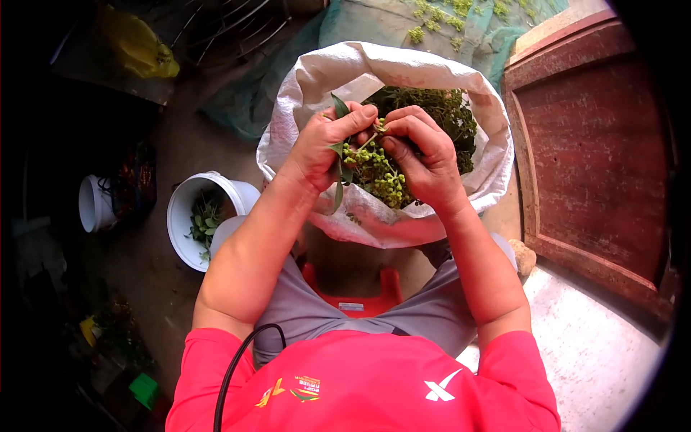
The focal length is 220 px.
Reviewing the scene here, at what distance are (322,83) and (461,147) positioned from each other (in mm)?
300

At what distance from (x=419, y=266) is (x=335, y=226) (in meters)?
0.568

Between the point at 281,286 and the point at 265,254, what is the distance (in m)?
0.115

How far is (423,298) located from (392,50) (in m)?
0.420

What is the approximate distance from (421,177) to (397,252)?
590mm

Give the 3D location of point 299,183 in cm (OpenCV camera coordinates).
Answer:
(-5.2, -3.9, 23.3)

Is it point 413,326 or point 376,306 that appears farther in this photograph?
point 376,306

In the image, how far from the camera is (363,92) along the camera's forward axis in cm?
37.4

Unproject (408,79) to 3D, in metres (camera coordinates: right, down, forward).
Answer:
(0.087, -0.201, 0.262)

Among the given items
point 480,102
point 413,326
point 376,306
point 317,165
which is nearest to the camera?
point 317,165

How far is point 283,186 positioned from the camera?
0.230m

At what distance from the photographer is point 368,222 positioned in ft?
1.122

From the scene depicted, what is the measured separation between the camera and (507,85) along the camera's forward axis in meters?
0.559

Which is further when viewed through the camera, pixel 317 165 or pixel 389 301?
pixel 389 301

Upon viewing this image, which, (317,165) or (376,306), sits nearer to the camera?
(317,165)

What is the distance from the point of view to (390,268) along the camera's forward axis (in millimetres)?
755

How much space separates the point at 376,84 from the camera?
0.359 m

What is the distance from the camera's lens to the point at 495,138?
278 millimetres

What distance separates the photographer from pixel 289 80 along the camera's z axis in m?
0.244

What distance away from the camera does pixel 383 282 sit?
68.8 centimetres

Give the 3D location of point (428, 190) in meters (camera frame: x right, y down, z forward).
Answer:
(0.088, -0.032, 0.228)

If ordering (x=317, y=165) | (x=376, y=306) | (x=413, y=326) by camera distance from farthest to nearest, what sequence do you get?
(x=376, y=306) > (x=413, y=326) > (x=317, y=165)

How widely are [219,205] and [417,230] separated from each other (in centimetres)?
52.3
